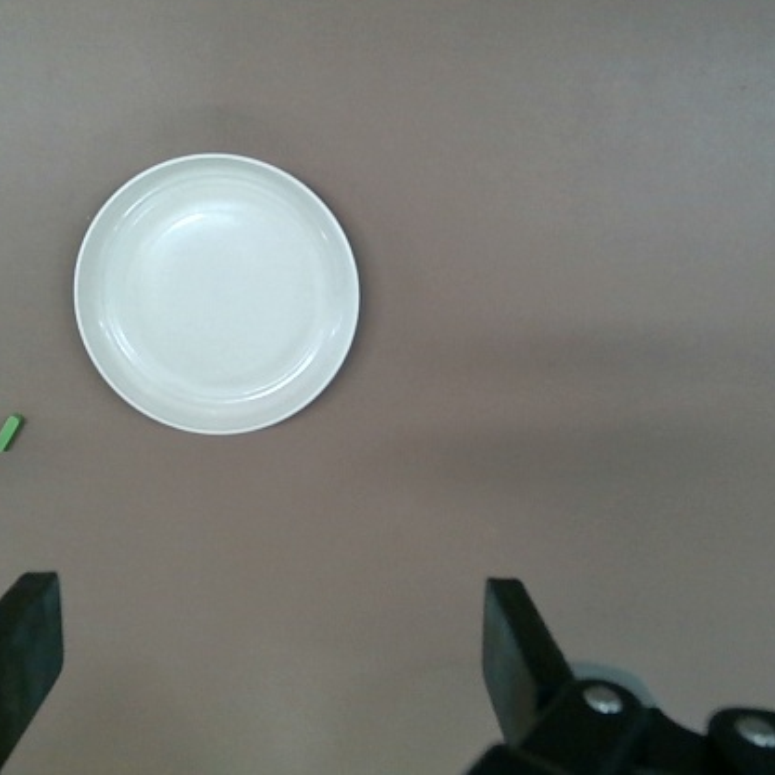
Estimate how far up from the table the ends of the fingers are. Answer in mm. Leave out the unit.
376
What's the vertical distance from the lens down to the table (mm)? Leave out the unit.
525
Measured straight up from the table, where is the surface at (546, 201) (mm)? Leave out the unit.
0
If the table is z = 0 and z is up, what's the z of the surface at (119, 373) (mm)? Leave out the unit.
19
